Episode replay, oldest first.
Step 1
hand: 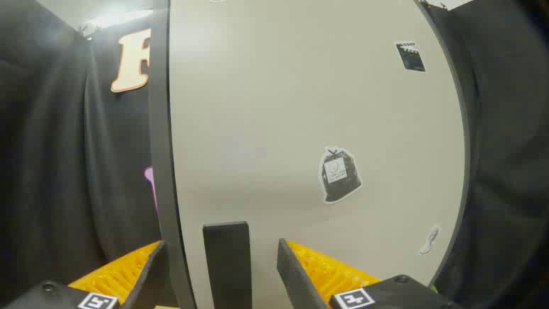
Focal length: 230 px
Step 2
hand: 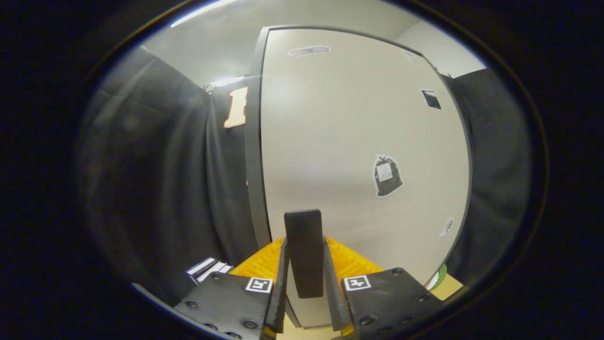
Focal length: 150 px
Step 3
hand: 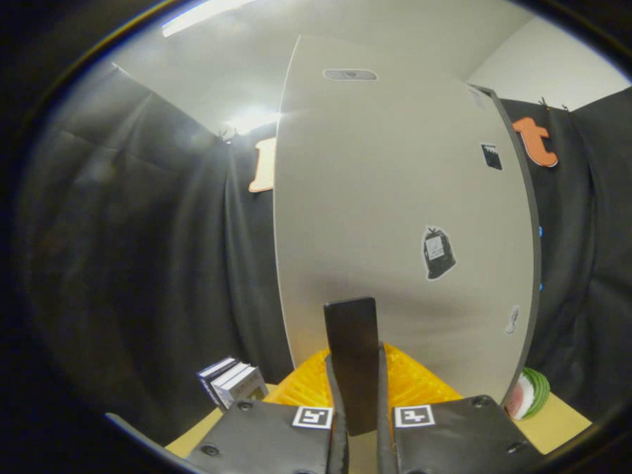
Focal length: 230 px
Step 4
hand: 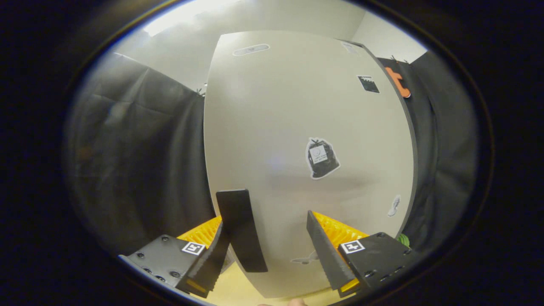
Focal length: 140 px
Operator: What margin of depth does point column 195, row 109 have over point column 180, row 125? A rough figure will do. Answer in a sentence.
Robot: The front-to-back separation from point column 180, row 125 back to point column 195, row 109 is 6 in.
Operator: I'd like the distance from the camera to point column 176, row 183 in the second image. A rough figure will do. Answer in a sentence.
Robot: Point column 176, row 183 in the second image has a depth from the camera of 22 in.
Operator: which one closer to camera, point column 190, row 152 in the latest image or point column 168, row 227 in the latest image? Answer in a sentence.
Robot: Looking at point column 190, row 152 in the latest image and point column 168, row 227 in the latest image, what sits nearer the lens is point column 168, row 227 in the latest image.
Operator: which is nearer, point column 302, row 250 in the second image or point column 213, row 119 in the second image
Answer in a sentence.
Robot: Of point column 302, row 250 in the second image and point column 213, row 119 in the second image, the one in front from the camera's view is point column 302, row 250 in the second image.
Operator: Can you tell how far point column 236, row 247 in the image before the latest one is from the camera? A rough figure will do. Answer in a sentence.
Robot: The distance from the camera to point column 236, row 247 in the image before the latest one comes out to 39 in.
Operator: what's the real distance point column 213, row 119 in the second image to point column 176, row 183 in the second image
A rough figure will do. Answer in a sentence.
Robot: Point column 176, row 183 in the second image lies at a distance from point column 213, row 119 in the second image of about 20 in.
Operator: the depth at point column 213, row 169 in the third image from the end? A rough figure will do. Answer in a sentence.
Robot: The distance from the camera to point column 213, row 169 in the third image from the end comes out to 31 in.
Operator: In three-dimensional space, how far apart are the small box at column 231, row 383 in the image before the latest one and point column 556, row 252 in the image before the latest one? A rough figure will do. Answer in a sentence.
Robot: Point column 556, row 252 in the image before the latest one lies at a distance from the small box at column 231, row 383 in the image before the latest one of about 44 in.
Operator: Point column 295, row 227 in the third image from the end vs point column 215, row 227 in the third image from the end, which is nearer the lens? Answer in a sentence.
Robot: In the comparison between point column 295, row 227 in the third image from the end and point column 215, row 227 in the third image from the end, the closer to the camera is point column 295, row 227 in the third image from the end.
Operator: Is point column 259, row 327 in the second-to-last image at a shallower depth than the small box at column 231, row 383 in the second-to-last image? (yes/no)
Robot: no
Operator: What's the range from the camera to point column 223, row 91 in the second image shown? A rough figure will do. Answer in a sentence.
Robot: Point column 223, row 91 in the second image shown appears at a camera distance of 32 in.
